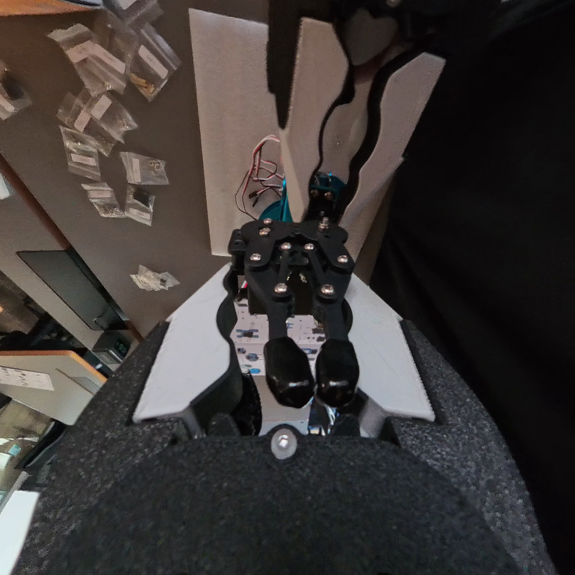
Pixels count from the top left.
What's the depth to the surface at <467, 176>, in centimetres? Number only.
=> 25.0
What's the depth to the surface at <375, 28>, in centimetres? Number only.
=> 11.6
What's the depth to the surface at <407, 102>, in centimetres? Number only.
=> 11.8
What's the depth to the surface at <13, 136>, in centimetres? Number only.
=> 32.3
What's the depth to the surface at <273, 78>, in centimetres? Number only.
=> 11.1
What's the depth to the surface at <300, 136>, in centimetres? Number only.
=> 12.7
